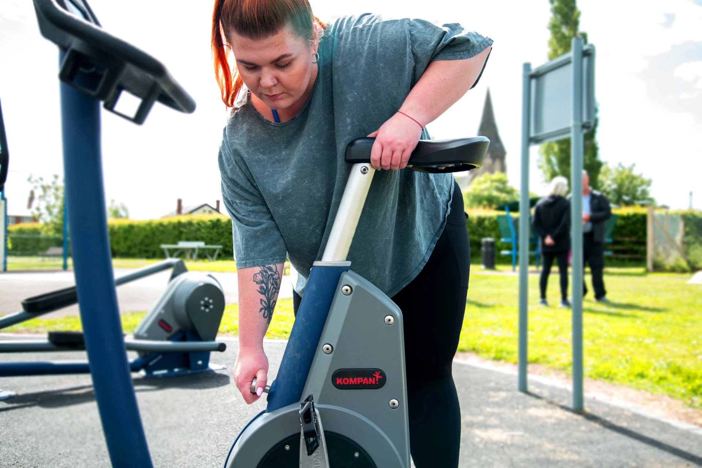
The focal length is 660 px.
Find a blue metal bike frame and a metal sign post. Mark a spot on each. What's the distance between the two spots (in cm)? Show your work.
Blue metal bike frame: at (304, 337), depth: about 128.1 cm
Metal sign post: at (543, 124), depth: about 368.2 cm
Gap across the image: about 141.5 cm
Depth gap = 368.2 - 128.1 = 240.1 cm
Distance = sqrt(gap across the image^2 + depth gap^2) = sqrt(141.5^2 + 240.1^2) = 278.7 cm
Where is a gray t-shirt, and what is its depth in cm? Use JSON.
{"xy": [316, 168], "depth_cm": 138.0}
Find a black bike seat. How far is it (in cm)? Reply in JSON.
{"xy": [430, 154], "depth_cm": 126.9}
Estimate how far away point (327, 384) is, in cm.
126.7
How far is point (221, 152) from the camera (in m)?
1.43
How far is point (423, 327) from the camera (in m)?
1.51
